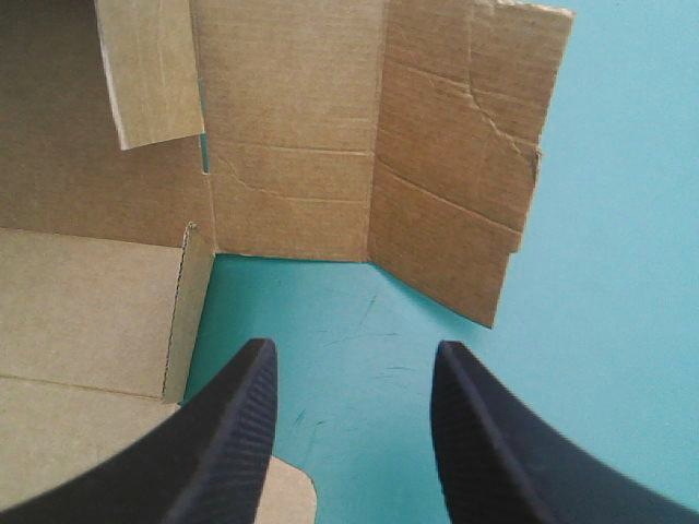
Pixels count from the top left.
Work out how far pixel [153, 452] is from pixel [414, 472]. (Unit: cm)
27.2 cm
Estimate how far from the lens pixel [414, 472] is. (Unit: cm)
31.6 cm
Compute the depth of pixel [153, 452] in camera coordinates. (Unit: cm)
7.5 cm
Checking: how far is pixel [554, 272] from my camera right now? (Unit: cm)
35.6 cm
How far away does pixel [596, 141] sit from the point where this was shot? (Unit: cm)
38.9 cm
